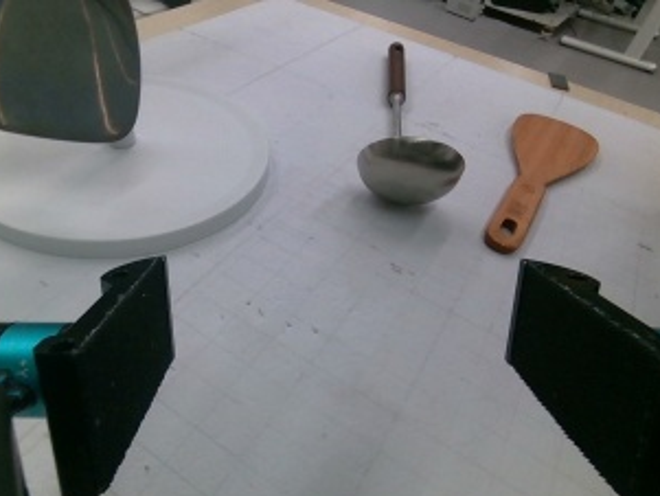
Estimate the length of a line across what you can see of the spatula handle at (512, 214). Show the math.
Real size ≈ 2.5 cm
Opposite edges: (497, 208), (531, 223)
Size in pixels = √((531 − 497)² + (223 − 208)²) = 37 px
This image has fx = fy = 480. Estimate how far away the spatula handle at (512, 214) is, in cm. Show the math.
Depth = focal length × real size / size in pixels = 480 × 2.5 / 37 = 32.4 cm
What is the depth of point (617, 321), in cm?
7.6
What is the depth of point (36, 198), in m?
0.282
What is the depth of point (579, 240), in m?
0.340
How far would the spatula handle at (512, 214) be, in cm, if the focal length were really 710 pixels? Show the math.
Depth = focal length × real size / size in pixels = 710 × 2.5 / 37 = 48.0 cm
